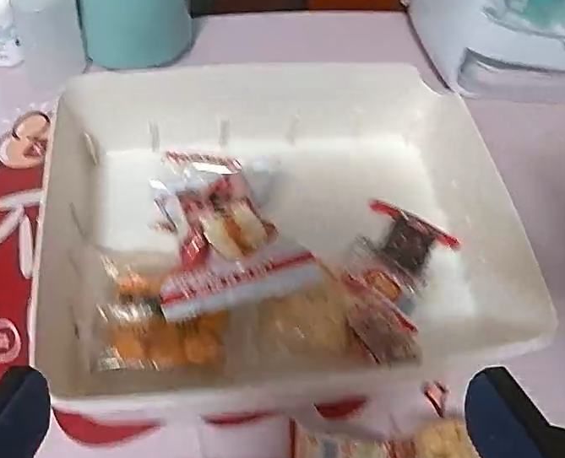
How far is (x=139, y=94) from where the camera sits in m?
0.385

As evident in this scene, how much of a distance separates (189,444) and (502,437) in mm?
267

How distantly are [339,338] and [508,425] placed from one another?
253mm

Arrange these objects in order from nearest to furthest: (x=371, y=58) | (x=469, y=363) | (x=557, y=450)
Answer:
(x=557, y=450)
(x=469, y=363)
(x=371, y=58)

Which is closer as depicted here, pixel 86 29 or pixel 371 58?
pixel 86 29

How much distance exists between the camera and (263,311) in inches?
13.04

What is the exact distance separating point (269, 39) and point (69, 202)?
307 millimetres

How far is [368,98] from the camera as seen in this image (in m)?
0.432

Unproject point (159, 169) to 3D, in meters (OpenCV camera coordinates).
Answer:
(-0.104, -0.050, 0.428)

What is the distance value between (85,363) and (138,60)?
11.96 inches

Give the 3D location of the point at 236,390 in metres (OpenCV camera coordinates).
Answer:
(-0.023, 0.083, 0.258)

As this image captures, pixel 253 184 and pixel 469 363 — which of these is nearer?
pixel 469 363

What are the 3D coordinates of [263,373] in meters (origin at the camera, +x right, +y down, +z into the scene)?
(-0.011, 0.094, 0.329)

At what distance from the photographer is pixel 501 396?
96 mm

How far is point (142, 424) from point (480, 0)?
1.462ft

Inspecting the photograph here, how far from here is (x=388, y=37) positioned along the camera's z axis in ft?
1.892

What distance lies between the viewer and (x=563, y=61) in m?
0.463

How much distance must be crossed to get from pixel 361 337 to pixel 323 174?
0.522 ft

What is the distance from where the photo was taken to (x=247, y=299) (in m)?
0.306

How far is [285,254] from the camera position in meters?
0.309

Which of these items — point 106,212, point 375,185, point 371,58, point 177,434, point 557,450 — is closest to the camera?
point 557,450

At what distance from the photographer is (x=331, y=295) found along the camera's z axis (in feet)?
1.150
